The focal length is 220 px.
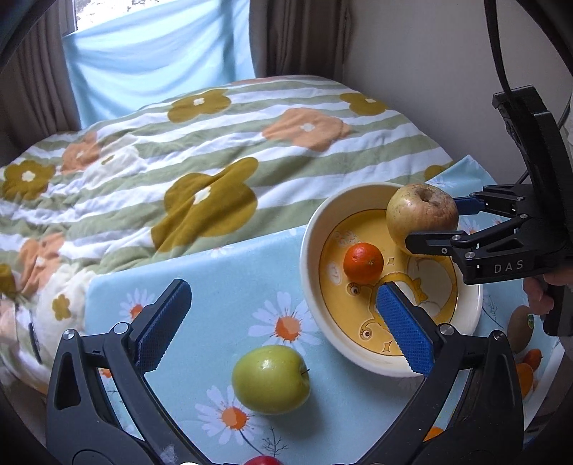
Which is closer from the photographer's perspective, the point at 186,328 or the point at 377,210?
the point at 186,328

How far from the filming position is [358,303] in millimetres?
179

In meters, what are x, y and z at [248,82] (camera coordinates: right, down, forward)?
(-0.180, -0.667, 0.920)

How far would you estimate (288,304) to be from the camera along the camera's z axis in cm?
18.5

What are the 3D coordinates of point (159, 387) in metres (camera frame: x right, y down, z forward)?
(-0.110, 0.149, 0.126)

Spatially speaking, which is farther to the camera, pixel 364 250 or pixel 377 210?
pixel 377 210

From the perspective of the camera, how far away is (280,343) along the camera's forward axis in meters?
0.164

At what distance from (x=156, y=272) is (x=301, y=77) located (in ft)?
3.902

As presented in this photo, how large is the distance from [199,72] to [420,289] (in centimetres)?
140.8

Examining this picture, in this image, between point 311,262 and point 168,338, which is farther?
point 311,262

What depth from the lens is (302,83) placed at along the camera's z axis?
928mm

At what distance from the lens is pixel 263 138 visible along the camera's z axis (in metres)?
0.643

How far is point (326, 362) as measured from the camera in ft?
0.504

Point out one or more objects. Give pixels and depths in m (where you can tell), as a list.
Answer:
- floral striped quilt (215,150): 0.603 m
- small red fruit (260,460)
- green apple (270,379): 0.107 m
- wall (430,72): 0.646 m
- kiwi (519,329)
- tangerine (362,261): 0.175 m

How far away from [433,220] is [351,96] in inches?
37.21

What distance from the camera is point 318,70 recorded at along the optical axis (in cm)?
116.4

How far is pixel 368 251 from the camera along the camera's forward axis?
17.7 centimetres

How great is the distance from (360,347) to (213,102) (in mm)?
900
